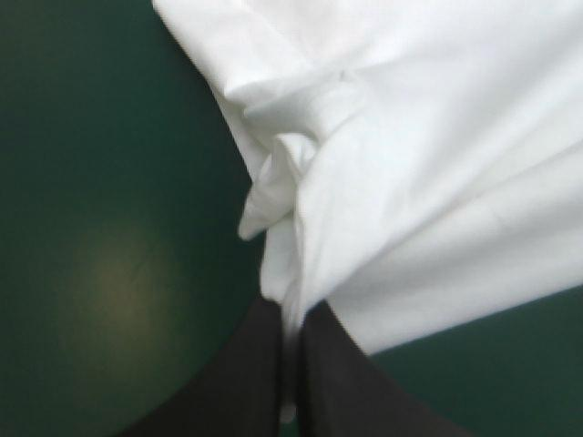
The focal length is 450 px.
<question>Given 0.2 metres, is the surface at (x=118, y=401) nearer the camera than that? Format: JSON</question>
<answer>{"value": false}</answer>
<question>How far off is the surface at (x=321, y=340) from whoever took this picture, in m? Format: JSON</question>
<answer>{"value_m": 0.086}</answer>
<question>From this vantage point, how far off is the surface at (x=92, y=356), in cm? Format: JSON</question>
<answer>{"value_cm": 23.8}</answer>
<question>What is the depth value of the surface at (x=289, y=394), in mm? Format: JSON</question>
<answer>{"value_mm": 106}</answer>
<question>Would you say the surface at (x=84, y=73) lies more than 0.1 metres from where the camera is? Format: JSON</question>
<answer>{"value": true}</answer>
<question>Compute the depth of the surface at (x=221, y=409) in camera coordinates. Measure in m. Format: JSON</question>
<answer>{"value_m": 0.064}</answer>
